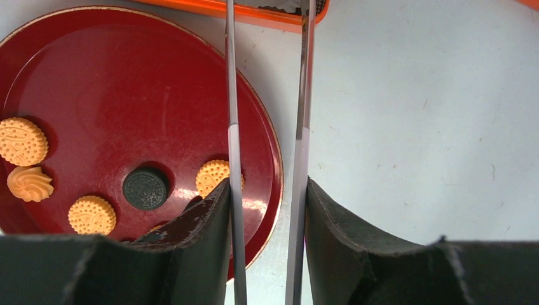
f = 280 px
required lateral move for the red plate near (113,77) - left
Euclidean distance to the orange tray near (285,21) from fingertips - 120 millimeters
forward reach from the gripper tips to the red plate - 134 millimeters
